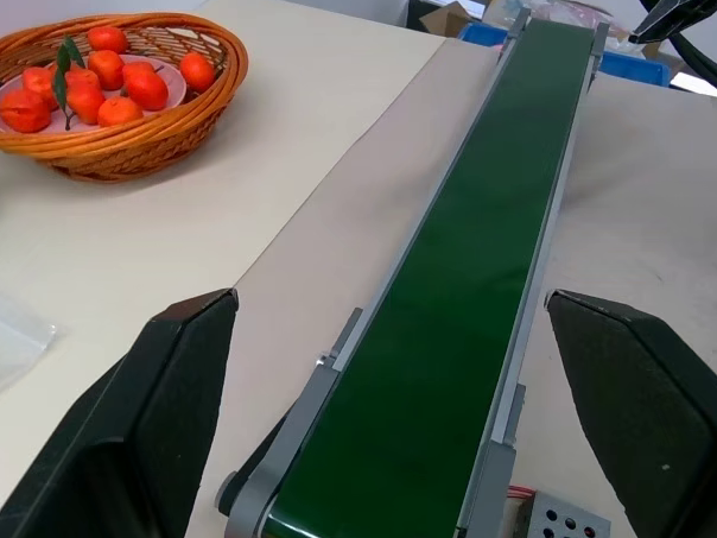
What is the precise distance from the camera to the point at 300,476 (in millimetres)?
208

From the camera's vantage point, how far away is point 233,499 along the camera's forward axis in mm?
202

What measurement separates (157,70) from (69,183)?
14.0 cm

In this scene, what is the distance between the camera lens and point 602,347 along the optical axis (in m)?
0.083

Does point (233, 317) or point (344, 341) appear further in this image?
point (344, 341)

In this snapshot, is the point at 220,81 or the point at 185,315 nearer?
the point at 185,315

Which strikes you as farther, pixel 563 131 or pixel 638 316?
pixel 563 131

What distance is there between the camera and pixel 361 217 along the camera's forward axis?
0.410 m

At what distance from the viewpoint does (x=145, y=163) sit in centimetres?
40.9

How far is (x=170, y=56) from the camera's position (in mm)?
512

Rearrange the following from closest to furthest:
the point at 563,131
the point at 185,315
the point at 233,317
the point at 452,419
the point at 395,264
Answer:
the point at 185,315 < the point at 233,317 < the point at 452,419 < the point at 395,264 < the point at 563,131

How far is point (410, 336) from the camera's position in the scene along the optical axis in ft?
0.850

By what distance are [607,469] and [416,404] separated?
6.12 inches

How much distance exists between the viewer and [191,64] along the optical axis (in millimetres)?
462

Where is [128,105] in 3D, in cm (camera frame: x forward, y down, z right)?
(42.0, -14.8, -20.8)

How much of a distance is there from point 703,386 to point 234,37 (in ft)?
1.711

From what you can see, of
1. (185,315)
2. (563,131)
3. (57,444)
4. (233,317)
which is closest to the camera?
(57,444)

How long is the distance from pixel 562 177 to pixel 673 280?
0.127m

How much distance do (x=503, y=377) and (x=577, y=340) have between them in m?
0.161

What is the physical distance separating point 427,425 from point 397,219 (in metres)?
0.220

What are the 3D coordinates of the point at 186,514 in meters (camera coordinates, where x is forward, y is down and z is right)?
(0.073, 0.039, -0.027)

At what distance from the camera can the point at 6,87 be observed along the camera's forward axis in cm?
43.2

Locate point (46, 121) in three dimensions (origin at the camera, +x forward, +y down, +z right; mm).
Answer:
(423, -135, -285)
